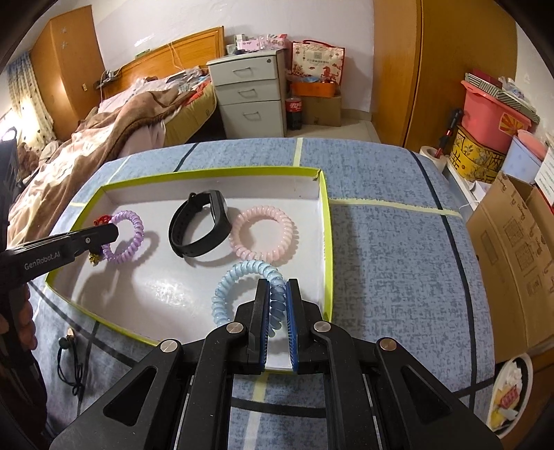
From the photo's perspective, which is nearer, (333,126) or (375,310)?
(375,310)

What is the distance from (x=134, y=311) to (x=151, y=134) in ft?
2.68

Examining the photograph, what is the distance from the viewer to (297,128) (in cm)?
132.2

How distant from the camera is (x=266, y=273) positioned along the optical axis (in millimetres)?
132

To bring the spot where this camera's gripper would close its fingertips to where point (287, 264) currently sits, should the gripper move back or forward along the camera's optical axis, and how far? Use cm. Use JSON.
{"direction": "forward", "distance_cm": 2.3}

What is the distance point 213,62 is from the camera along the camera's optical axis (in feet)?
2.82

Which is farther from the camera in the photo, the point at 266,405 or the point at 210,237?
the point at 210,237

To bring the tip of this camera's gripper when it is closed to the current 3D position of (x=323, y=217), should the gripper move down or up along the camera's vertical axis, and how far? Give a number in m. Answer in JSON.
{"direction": "up", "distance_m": 0.046}

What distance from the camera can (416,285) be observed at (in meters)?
0.13

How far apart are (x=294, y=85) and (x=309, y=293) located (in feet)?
4.63

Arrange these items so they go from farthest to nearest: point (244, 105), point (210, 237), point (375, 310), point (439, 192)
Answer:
point (244, 105), point (439, 192), point (210, 237), point (375, 310)

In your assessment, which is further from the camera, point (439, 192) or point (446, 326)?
point (439, 192)

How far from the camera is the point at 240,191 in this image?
19.5 centimetres

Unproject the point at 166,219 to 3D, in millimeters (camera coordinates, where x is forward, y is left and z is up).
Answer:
(194, 110, 13)

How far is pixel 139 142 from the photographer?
61.1 centimetres

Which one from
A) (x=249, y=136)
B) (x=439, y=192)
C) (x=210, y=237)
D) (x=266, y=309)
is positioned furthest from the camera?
(x=249, y=136)

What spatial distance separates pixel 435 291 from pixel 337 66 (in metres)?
1.45

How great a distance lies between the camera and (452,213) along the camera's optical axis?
0.16m

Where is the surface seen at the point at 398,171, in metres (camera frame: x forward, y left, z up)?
(0.207, -0.141, 0.070)

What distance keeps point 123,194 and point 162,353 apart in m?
0.24

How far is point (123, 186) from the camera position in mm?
207

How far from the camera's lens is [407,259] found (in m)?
0.14

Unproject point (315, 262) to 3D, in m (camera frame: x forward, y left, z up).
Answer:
(0.150, -0.029, -0.021)

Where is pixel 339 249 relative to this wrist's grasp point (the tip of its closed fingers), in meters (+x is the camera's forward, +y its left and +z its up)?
(0.028, -0.048, 0.023)

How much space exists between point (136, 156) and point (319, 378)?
0.41m

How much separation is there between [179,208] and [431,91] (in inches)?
36.84

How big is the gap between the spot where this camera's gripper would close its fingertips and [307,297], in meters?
0.02
